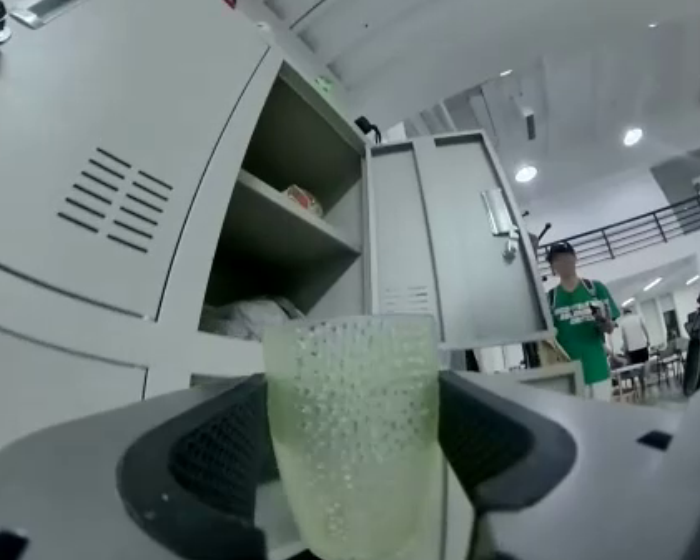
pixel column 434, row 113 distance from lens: 3.537m
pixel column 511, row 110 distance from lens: 3.362m
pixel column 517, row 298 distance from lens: 0.333m
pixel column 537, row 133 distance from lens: 3.554m
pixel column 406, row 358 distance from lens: 0.081m
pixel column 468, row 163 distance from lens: 0.432m
